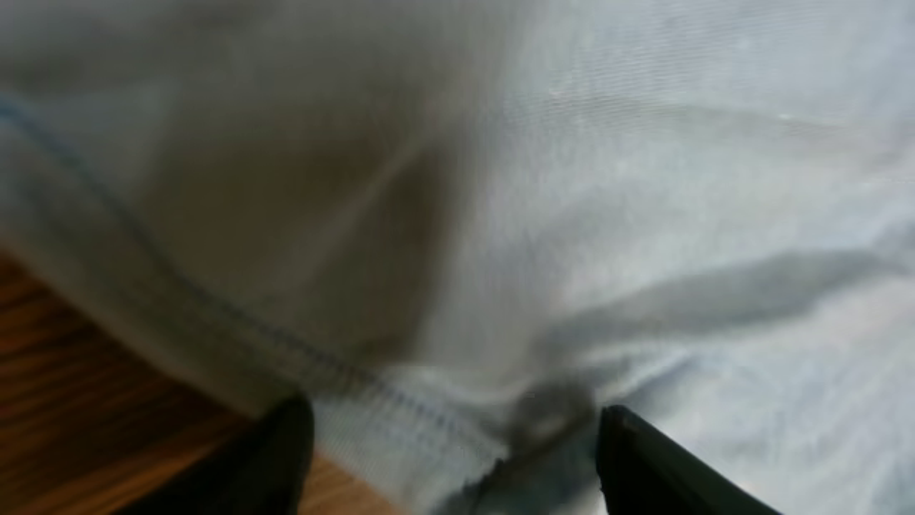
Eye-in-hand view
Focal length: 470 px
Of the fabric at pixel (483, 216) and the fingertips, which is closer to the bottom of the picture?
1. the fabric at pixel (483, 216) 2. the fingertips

2

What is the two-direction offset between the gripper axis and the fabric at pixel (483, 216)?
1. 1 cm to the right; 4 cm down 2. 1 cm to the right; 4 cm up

2

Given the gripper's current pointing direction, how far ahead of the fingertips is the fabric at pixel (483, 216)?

2 cm

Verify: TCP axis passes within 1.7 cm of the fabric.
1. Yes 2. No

2

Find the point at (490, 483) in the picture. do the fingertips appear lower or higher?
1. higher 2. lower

1

